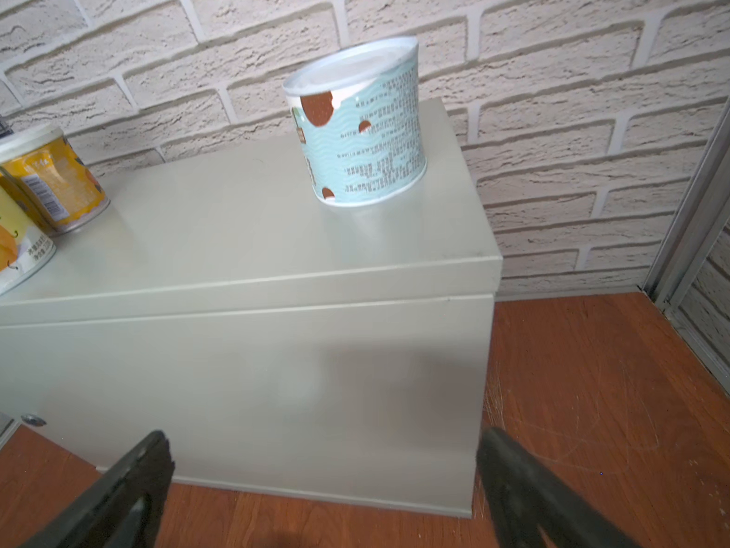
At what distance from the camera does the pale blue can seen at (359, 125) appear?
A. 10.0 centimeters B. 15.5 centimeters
B. 15.5 centimeters
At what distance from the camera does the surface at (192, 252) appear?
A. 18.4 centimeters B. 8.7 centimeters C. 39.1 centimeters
A. 18.4 centimeters
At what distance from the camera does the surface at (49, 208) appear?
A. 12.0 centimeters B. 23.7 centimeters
B. 23.7 centimeters
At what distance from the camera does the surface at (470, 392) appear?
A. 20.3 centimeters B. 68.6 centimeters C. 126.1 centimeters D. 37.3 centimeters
A. 20.3 centimeters
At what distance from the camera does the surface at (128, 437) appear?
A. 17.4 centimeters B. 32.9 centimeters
B. 32.9 centimeters
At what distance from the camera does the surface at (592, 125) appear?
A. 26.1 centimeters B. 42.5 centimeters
B. 42.5 centimeters
